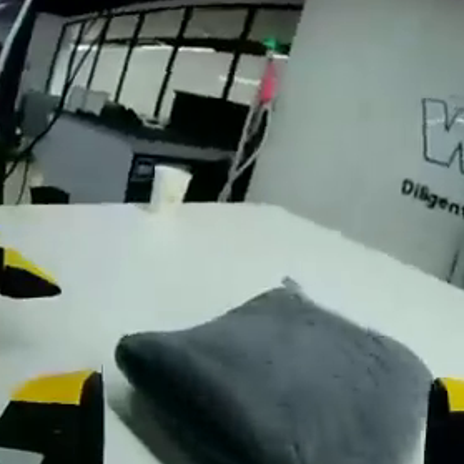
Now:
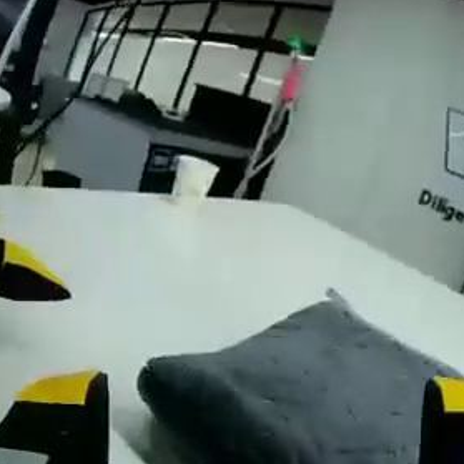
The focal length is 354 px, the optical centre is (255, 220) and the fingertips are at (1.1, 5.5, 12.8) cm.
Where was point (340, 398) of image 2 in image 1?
[288, 367]
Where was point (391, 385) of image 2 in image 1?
[335, 354]
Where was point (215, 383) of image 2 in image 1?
[183, 357]
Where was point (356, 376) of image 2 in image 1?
[304, 349]
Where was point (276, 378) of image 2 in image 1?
[234, 351]
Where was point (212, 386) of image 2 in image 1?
[181, 360]
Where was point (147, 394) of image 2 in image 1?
[125, 368]
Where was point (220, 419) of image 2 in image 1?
[189, 387]
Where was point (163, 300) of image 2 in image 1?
[143, 294]
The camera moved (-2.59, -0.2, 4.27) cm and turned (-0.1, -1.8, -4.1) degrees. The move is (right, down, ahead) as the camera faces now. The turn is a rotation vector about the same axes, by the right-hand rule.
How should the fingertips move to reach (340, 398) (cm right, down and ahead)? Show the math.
Match in image 1: (288, 367)
Lens distortion: too large to triangulate
Depth by eye ≈ 16.5 cm
Right of the camera ≈ 4.4 cm
Down from the camera ≈ 9.3 cm
Offset = (right, down, depth) - fingertips = (4.4, 9.3, 16.5) - (1.1, 5.5, 12.8) = (3.3, 3.8, 3.7) cm
Is that point where the fingertips would close? no
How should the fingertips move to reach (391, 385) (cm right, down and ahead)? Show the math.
Match in image 1: (335, 354)
Lens distortion: too large to triangulate
Depth by eye ≈ 18.3 cm
Right of the camera ≈ 8.1 cm
Down from the camera ≈ 9.8 cm
Offset = (right, down, depth) - fingertips = (8.1, 9.8, 18.3) - (1.1, 5.5, 12.8) = (7.0, 4.3, 5.5) cm
Is that point where the fingertips would close? no
